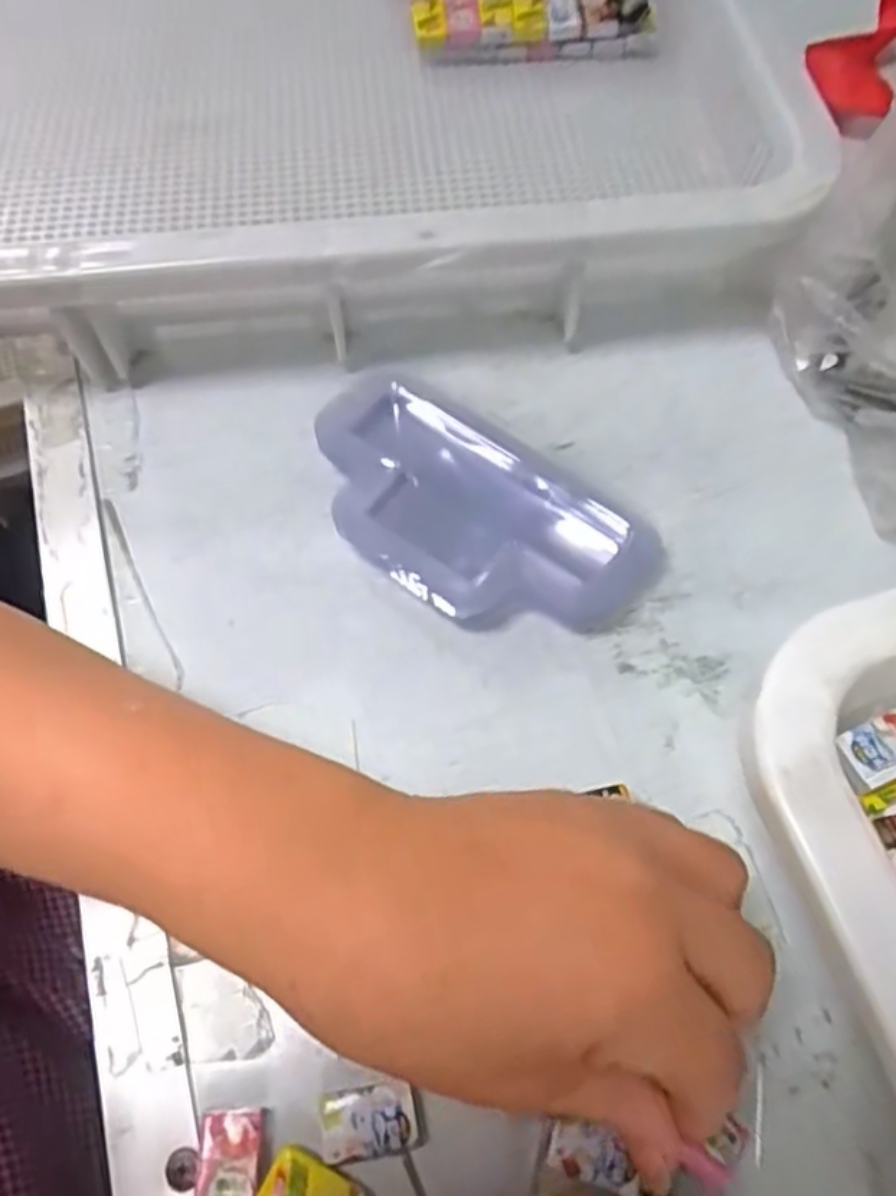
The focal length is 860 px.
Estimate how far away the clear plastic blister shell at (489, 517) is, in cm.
32.8
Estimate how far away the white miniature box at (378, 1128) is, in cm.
23.6
